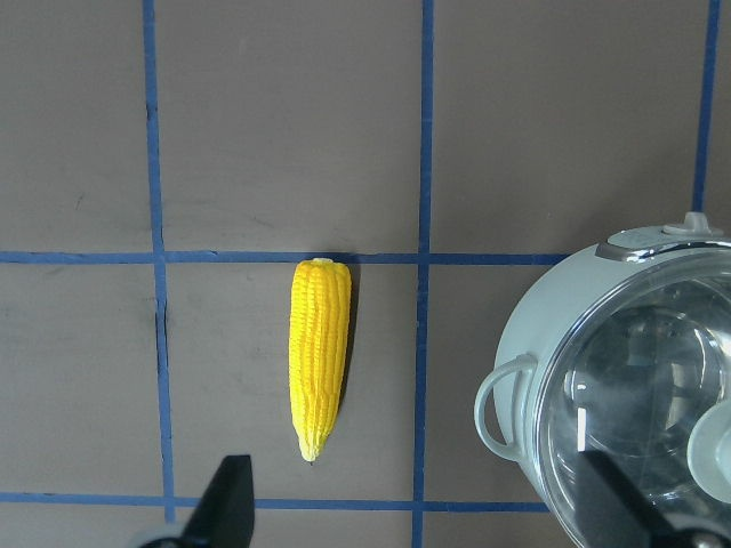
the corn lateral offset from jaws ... Left 2.1 inches.
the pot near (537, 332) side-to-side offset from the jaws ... Right 4.4 inches.
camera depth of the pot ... 15.4 inches.
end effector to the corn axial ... 11.0 inches.
